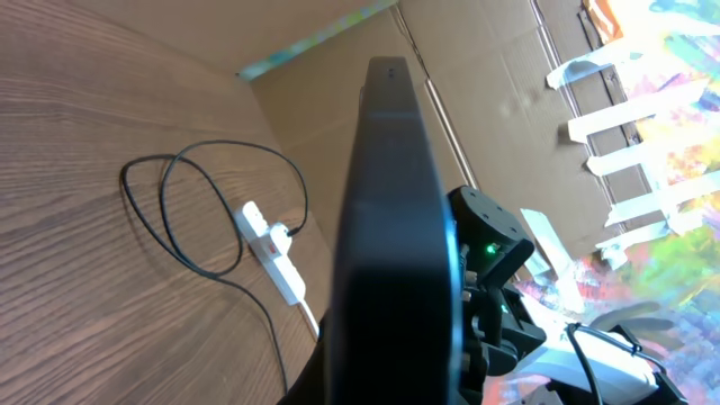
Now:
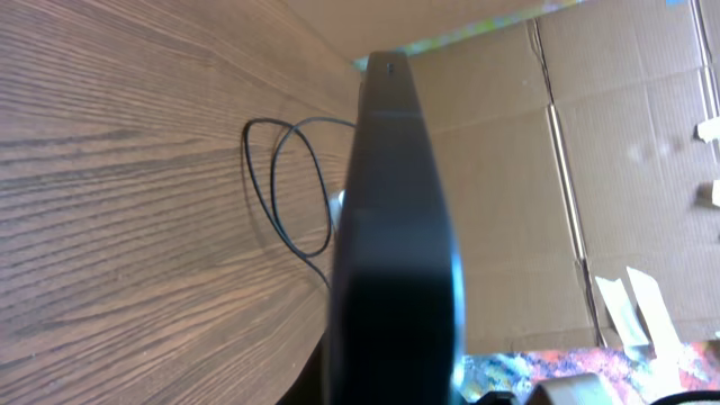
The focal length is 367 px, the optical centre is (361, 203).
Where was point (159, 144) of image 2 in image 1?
[18, 212]
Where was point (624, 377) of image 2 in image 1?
[539, 301]
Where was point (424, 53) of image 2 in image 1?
[305, 52]
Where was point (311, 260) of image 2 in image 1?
[224, 278]
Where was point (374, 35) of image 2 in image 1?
[248, 45]
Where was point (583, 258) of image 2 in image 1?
hidden
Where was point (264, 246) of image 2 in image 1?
[168, 278]
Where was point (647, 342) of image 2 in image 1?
[549, 268]
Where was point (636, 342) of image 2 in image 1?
[540, 270]
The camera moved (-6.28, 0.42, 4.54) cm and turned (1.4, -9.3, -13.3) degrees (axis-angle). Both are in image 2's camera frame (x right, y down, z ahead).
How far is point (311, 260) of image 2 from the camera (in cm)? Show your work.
In image 1: (224, 278)
Lens distortion: small
Without the rotation = (224, 278) rotated by (-1.4, 9.3, 13.3) degrees = (274, 258)
Shift in x = 274 - 311 = -37 px
Pixels from centre = 274 - 361 = -87 px
Depth = (focal length * move right - pixels from centre * move ahead) / shift = (367 * (-6.28) - (-87) * 4.54) / (-37) = (-2304.76 - (-394.98)) / (-37) = -1909.78 / (-37) = 51.6 cm
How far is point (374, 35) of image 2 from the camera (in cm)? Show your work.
In image 1: (248, 45)
Lens distortion: small
Without the rotation = (248, 45) rotated by (-1.4, 9.3, 13.3) degrees = (347, 45)
Shift in x = 347 - 374 = -27 px
Pixels from centre = 347 - 361 = -14 px
Depth = (focal length * move right - pixels from centre * move ahead) / shift = (367 * (-6.28) - (-14) * 4.54) / (-27) = (-2304.76 - (-63.56)) / (-27) = -2241.2 / (-27) = 83.0 cm
